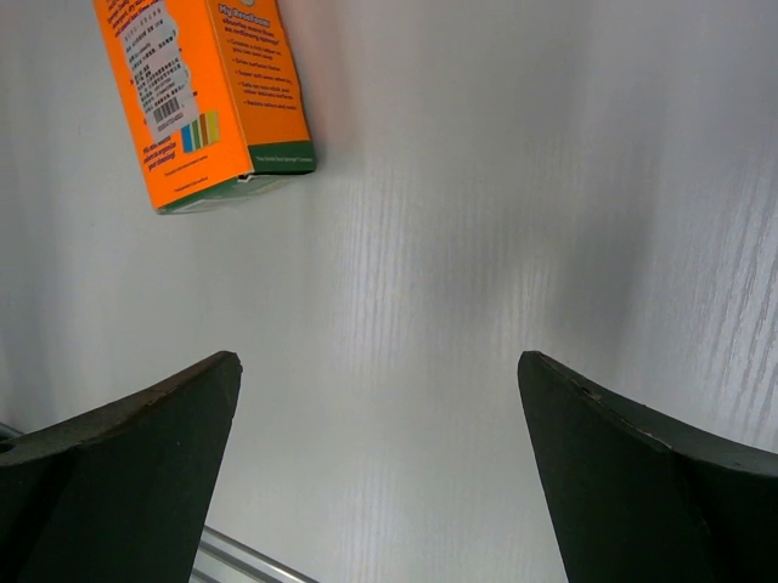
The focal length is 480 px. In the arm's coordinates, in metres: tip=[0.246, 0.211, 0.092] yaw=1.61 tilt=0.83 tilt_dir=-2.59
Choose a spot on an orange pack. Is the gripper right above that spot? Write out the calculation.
Orange pack: at (203, 67)
Where the gripper would land: (460, 313)
Error right in the image ≈ -0.095 m
Error up in the image ≈ 0.104 m
Image right, in the arm's axes = (cos(yaw), sin(yaw)) = (cos(1.61), sin(1.61)) = (-0.039, 0.999)
Image up, in the arm's axes = (-sin(yaw), cos(yaw)) = (-0.999, -0.039)
Move = error right × image right + error up × image up = -0.095 × (-0.039, 0.999) + 0.104 × (-0.999, -0.039) = (-0.100, -0.099) m
Goal = tip + move = (0.246, 0.211) + (-0.100, -0.099) = (0.146, 0.112) m
Length of the move = √((-0.100)² + (-0.099)²) = 0.141 m
Lined up (within 0.02 m)? 0.141 ≥ 0.02, so no
